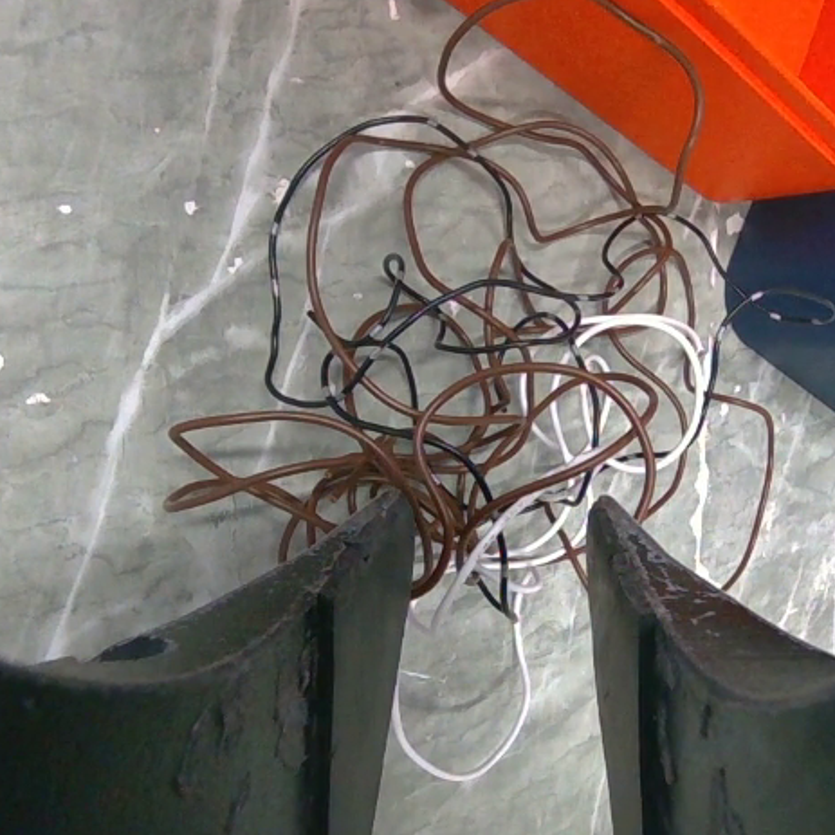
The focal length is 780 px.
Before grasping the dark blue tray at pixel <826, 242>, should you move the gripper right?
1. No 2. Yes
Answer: 2. Yes
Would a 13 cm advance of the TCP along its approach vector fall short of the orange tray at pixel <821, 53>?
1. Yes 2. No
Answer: 1. Yes
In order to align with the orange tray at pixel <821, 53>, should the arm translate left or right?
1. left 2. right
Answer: 2. right
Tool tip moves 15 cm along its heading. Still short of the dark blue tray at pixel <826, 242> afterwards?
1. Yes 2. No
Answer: 2. No
